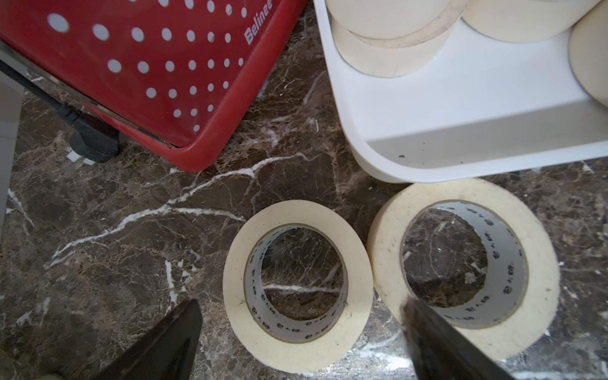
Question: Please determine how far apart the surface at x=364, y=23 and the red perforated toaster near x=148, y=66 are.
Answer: Around 160 mm, point to point.

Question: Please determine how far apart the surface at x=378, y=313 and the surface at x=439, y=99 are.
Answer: Around 192 mm, point to point.

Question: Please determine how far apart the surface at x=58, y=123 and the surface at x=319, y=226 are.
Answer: Around 359 mm, point to point.

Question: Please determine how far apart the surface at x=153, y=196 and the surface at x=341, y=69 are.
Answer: Around 239 mm, point to point.

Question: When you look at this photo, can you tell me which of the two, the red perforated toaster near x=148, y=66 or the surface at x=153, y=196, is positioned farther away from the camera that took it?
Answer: The farther one is the surface at x=153, y=196.

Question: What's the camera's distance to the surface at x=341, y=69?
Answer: The depth is 222 mm.

